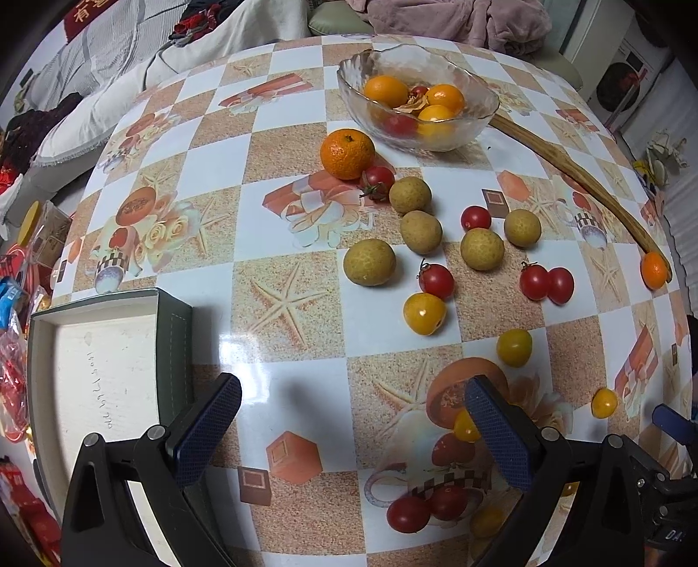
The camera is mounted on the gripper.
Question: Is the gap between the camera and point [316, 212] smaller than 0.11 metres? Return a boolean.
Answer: false

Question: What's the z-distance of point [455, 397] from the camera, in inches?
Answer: 5.3 inches

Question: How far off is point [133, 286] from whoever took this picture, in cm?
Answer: 15.6 centimetres

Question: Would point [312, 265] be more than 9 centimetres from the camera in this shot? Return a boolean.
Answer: true

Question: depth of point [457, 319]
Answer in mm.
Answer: 147 millimetres

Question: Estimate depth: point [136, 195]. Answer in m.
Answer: 0.180 metres

